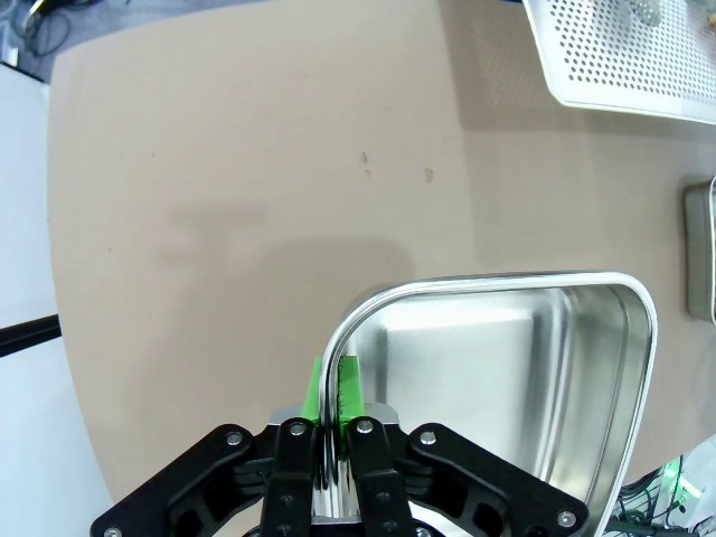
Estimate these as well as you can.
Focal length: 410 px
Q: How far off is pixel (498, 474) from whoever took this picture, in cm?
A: ~8.7 cm
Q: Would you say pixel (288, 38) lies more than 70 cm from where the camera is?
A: No
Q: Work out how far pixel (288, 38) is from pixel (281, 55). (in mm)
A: ~19 mm
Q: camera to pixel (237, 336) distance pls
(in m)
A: ~0.346 m
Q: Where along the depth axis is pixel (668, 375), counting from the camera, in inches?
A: ~15.3 in
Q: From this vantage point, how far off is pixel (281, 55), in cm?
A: ~32.7 cm
